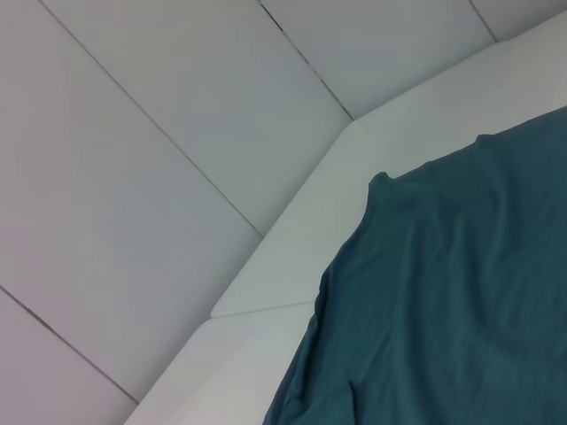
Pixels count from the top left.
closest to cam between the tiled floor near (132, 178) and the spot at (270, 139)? Looking at the tiled floor near (132, 178) and the spot at (270, 139), the camera sits closer to the tiled floor near (132, 178).
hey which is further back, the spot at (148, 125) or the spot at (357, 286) As for the spot at (148, 125) and the spot at (357, 286), the farther away is the spot at (148, 125).
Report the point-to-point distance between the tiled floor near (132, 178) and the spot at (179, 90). The real-world distance between the tiled floor near (132, 178) and the spot at (179, 90) is approximately 195mm.
